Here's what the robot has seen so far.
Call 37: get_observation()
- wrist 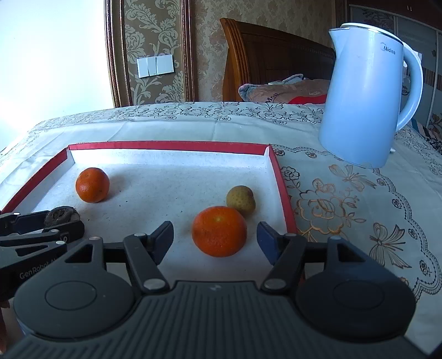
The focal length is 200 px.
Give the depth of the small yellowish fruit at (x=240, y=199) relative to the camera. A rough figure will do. 7 inches
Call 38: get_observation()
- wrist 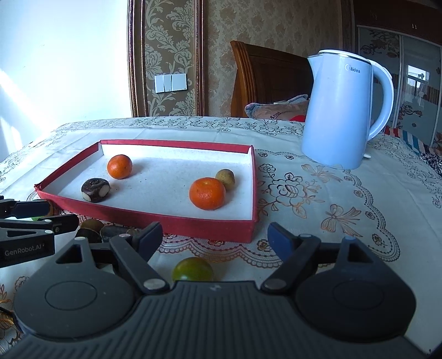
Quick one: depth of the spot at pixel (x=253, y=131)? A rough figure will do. 21 inches
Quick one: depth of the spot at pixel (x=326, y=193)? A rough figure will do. 11 inches
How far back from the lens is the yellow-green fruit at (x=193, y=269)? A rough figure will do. 6 inches
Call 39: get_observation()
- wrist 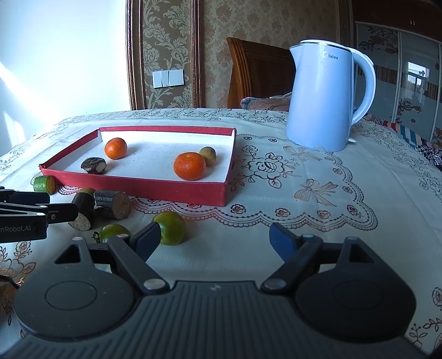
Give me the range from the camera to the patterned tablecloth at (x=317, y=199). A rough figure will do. 10 inches
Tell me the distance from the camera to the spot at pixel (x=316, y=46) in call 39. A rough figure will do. 12 inches
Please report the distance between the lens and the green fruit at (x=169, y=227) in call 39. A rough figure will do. 7 inches
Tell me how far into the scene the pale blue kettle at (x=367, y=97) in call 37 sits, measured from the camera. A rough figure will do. 9 inches
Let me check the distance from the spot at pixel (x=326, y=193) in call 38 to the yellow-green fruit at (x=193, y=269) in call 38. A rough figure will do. 9 inches
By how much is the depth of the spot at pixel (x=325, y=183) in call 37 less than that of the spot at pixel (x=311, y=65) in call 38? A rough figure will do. 4 inches
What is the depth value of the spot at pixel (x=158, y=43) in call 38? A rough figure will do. 32 inches
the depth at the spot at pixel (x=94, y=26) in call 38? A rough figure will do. 25 inches
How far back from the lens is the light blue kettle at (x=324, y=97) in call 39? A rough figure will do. 14 inches
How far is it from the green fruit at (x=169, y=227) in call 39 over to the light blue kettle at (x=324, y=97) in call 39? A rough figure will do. 15 inches
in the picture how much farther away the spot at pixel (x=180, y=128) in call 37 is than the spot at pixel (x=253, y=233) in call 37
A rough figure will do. 8 inches
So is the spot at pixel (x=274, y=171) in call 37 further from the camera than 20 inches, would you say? no
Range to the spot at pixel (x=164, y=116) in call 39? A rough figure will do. 24 inches
